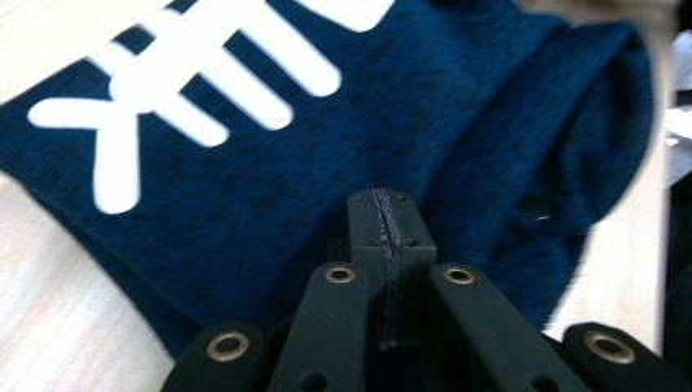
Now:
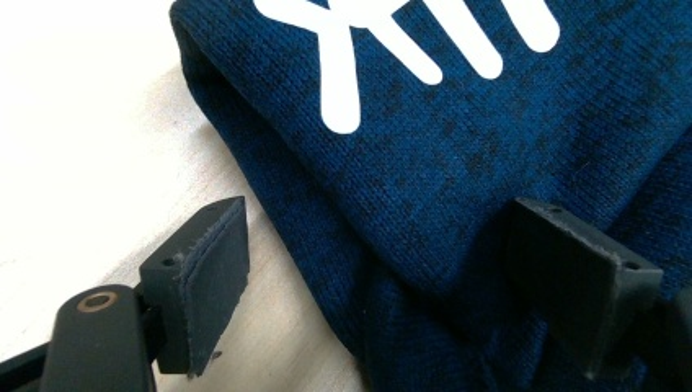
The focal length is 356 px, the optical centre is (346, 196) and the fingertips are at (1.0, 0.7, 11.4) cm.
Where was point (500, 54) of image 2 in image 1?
[289, 104]
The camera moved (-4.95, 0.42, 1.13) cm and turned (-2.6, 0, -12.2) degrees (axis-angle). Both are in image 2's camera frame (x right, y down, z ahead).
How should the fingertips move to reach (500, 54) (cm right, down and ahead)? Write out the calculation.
Match in image 1: (289, 104)
Lens distortion: small
With the camera's turn undone = (289, 104) rotated by (2.6, 0, 12.2) degrees = (311, 76)
Shift in x = 311 - 500 = -189 px
Pixels from centre = 311 - 346 = -35 px
Depth = (focal length * move right - pixels from centre * move ahead) / shift = (356 * (-4.95) - (-35) * 1.13) / (-189) = (-1762.2 - (-39.55)) / (-189) = -1722.65 / (-189) = 9.1 cm
Right of the camera = (x - centre x) * depth / focal length = (500 - 346) * 9.1 / 356 = 3.9 cm
Down from the camera = (y - centre y) * depth / focal length = (54 - 196) * 9.1 / 356 = -3.6 cm
From the fingertips = (right, down, depth) - fingertips = (3.9, -3.6, 9.1) - (1.0, 0.7, 11.4) = (2.9, -4.3, -2.3) cm
If I closed now, would that point be between the fingertips? no
